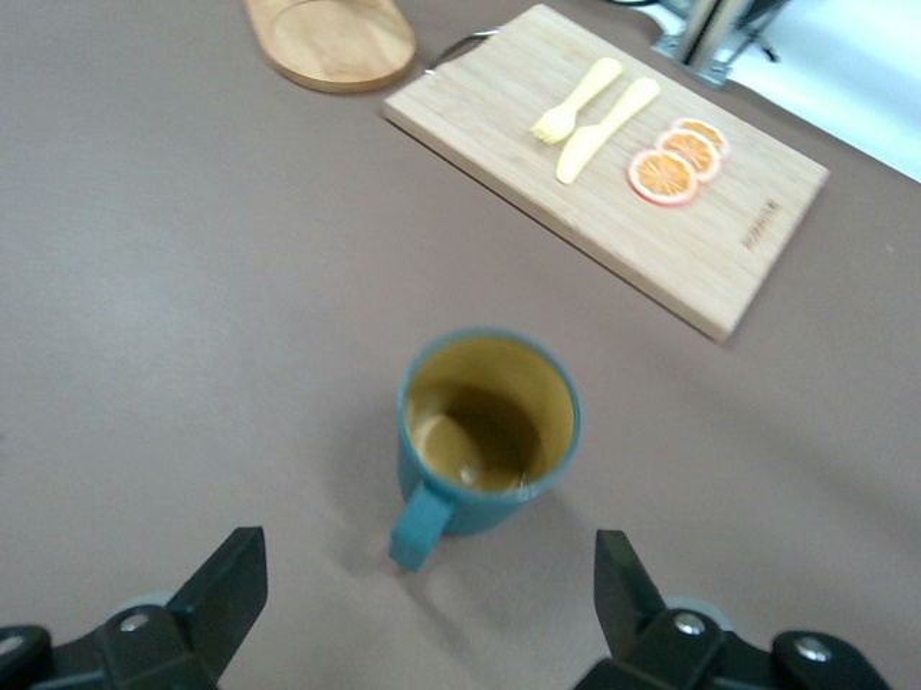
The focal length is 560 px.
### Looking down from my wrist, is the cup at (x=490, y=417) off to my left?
No

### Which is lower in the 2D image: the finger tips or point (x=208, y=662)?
Point (x=208, y=662)

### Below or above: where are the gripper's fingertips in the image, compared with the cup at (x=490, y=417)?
Below

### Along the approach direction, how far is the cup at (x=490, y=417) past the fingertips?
179 millimetres

